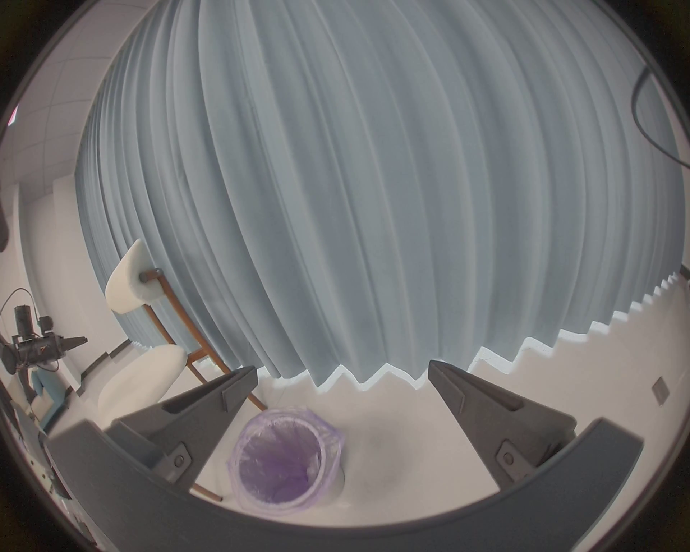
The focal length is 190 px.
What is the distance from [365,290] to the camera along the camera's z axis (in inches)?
22.69

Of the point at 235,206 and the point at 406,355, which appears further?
the point at 406,355

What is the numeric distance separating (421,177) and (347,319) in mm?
436

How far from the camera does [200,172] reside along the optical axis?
46.8 cm

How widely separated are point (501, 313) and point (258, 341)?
876mm

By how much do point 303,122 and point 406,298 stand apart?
1.724 feet

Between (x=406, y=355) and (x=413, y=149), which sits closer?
(x=413, y=149)

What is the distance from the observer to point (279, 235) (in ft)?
1.805

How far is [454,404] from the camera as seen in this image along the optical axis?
6.3 centimetres

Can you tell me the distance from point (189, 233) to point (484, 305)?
1.046m

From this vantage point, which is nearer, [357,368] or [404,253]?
[404,253]

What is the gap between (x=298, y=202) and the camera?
0.446m

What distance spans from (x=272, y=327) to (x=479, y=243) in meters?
0.737

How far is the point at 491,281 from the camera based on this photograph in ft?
1.422

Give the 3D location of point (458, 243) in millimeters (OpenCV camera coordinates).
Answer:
(272, -78, 398)

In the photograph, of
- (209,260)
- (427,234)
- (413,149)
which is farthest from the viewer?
(209,260)

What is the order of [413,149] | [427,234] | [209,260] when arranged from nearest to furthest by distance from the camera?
[413,149]
[427,234]
[209,260]

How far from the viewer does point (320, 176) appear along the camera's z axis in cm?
43.9

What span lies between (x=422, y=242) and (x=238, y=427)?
997mm

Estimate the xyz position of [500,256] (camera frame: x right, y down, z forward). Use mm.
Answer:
(411, -53, 401)

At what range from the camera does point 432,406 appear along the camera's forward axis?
1.665ft

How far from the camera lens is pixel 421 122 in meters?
0.323

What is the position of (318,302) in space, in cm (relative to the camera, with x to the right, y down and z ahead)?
(-9.0, 9.1, 64.3)
